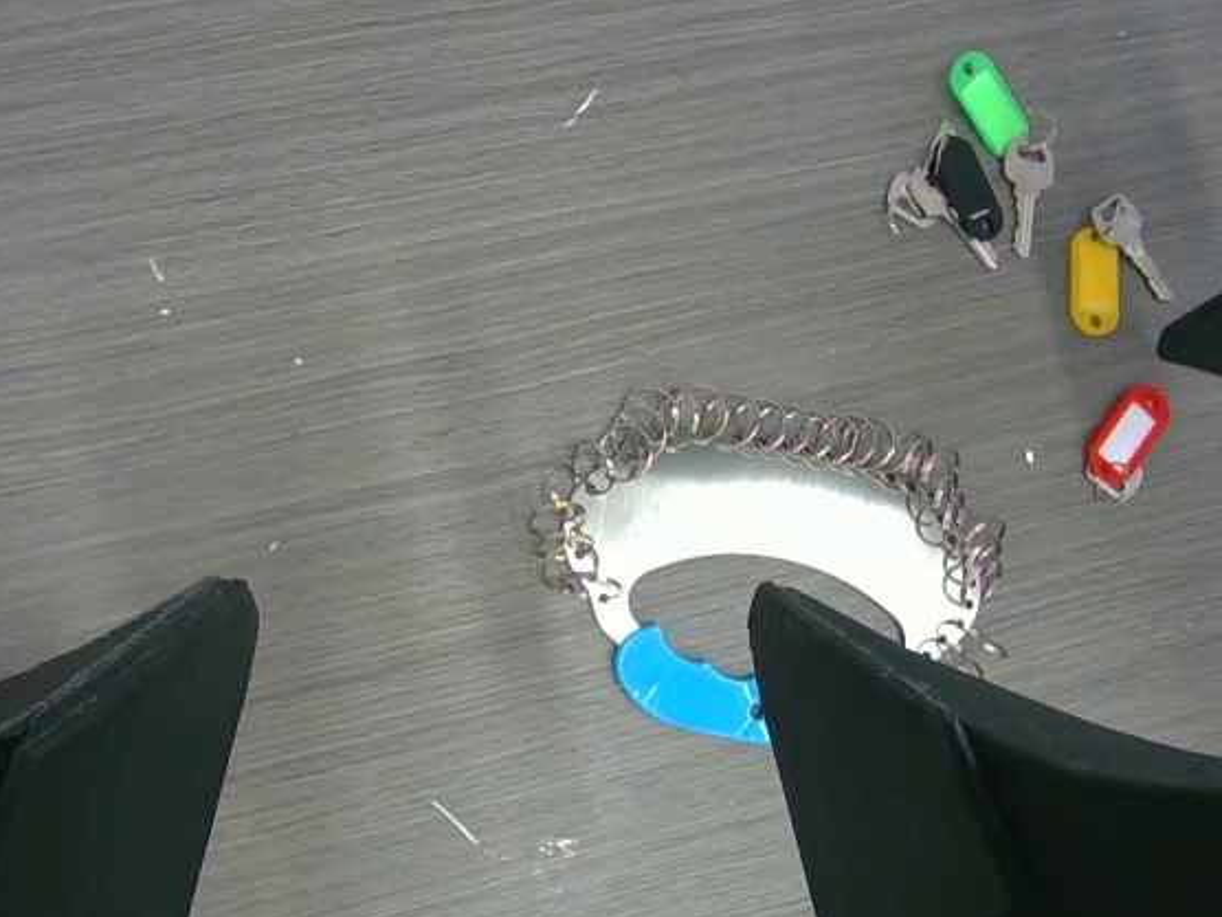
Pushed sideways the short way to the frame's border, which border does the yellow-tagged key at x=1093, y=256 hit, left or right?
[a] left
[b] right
[b] right
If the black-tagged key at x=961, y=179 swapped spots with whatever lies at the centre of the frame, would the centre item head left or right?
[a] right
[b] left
[a] right
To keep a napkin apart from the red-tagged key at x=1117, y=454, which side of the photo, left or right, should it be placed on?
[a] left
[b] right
[a] left
